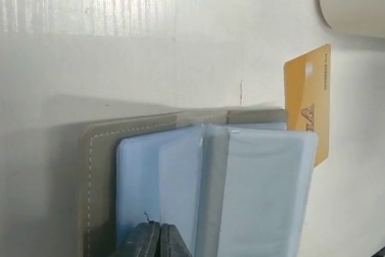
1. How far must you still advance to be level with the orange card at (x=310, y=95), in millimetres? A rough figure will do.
129mm
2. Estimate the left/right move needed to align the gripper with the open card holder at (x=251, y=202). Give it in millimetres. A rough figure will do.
right: 45mm
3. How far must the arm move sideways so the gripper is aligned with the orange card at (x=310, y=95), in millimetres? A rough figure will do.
right: 96mm
